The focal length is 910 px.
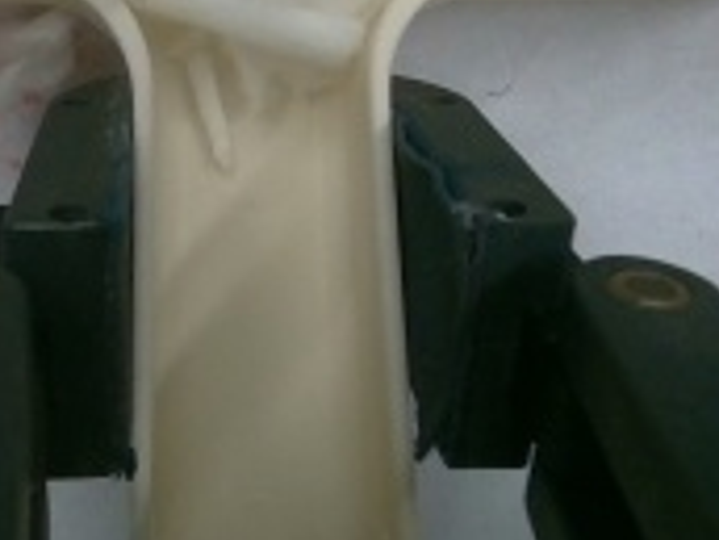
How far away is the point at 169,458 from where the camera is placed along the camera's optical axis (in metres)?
0.097

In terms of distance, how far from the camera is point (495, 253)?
0.076 meters

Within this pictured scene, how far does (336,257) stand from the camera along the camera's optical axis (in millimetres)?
101

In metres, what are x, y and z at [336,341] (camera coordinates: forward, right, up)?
(0.100, -0.003, -0.008)

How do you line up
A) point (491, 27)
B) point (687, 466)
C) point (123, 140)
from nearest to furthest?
point (687, 466) → point (123, 140) → point (491, 27)

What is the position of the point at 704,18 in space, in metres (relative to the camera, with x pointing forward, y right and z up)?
(0.120, 0.042, 0.032)

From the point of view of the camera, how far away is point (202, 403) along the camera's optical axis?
9.8 cm

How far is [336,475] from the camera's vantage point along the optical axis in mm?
97

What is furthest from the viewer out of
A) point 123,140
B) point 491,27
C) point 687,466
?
point 491,27

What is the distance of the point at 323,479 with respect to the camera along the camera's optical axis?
0.097 metres

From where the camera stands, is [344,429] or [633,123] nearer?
[344,429]

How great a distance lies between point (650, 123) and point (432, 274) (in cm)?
5.0

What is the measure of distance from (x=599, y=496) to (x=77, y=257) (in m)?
0.044

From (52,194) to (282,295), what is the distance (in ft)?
0.112

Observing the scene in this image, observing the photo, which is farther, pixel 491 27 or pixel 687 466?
pixel 491 27

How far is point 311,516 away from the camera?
0.097 m

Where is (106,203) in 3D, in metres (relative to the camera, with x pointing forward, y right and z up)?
(0.072, -0.021, 0.005)

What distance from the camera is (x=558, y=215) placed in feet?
0.254

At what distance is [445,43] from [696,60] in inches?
1.26

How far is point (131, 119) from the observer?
88mm

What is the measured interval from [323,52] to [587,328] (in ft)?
0.133

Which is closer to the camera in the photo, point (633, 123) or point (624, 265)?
point (624, 265)
